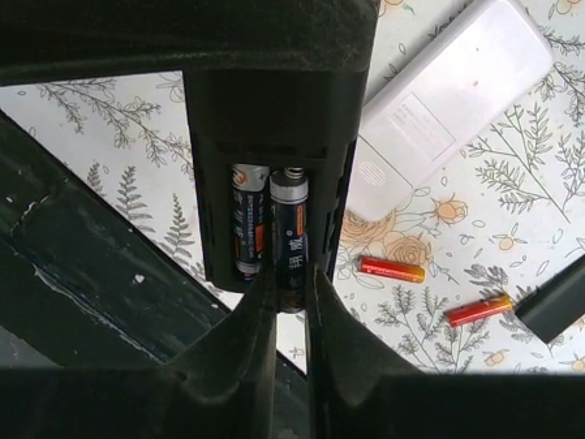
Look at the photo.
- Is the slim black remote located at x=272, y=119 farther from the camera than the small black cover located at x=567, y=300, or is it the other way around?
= small black cover
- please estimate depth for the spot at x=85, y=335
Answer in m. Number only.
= 0.350
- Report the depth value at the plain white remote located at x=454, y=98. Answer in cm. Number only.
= 26.3
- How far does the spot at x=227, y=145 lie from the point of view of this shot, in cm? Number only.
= 11.7
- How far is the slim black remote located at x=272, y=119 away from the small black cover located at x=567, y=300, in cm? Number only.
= 31.0
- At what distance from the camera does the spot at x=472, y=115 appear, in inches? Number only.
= 10.5
